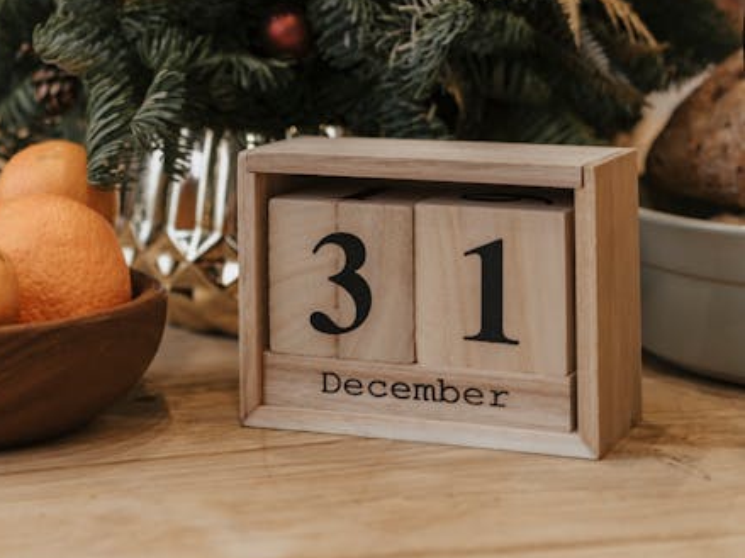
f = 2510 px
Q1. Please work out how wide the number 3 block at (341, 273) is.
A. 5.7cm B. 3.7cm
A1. A

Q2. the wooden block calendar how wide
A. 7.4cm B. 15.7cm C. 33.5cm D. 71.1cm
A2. B

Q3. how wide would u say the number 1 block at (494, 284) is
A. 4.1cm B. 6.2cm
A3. B

